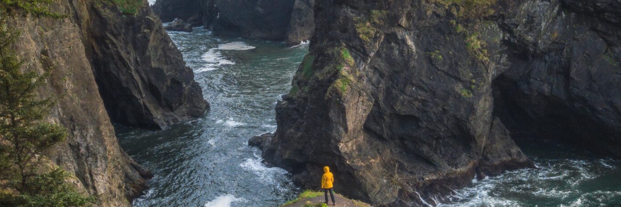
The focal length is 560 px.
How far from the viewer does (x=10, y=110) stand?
534 inches

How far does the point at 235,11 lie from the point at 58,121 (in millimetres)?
48680

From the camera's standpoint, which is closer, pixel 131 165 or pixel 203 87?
pixel 131 165

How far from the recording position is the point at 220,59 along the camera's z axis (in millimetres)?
60411

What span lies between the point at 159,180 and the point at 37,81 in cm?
1881

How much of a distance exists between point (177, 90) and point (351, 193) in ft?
61.9

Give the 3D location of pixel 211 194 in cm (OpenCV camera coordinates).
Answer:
(-549, 504, 3097)

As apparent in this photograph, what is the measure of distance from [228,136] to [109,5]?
11977 millimetres

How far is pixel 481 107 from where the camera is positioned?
33858 millimetres

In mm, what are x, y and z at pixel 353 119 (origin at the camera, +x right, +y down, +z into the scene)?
(2328, 902, 30902)

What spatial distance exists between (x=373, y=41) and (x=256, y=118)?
13437mm

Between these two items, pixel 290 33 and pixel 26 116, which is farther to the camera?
pixel 290 33

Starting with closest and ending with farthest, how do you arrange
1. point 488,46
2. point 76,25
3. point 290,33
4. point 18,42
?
1. point 18,42
2. point 76,25
3. point 488,46
4. point 290,33

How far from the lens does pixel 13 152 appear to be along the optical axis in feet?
45.5

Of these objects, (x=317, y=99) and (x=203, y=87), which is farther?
(x=203, y=87)

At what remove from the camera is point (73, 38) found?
27147mm

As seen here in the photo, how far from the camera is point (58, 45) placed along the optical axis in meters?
25.8

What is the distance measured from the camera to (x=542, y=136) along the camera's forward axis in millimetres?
39042

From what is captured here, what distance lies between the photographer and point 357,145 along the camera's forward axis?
3150cm

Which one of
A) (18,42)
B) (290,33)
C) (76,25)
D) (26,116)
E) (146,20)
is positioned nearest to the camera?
(26,116)

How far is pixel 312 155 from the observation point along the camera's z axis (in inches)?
1242

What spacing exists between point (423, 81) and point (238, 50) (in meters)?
34.8

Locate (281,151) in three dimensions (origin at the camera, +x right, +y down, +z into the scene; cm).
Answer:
(-173, 290, 3394)
